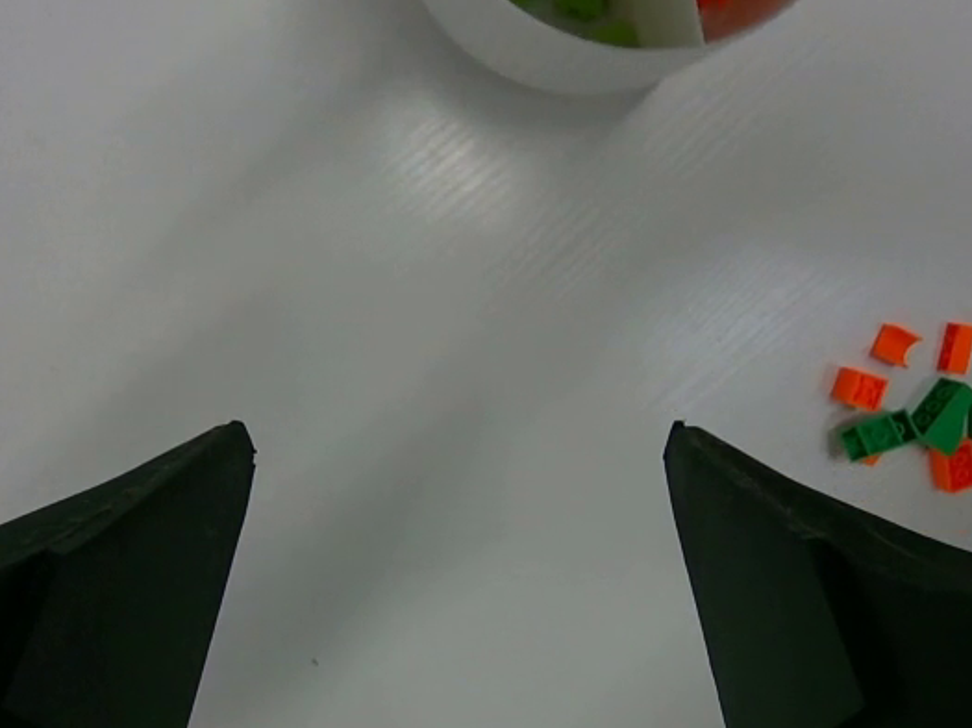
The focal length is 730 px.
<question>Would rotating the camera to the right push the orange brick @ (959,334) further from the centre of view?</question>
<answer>no</answer>
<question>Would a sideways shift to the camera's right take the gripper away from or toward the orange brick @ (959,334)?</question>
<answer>toward</answer>
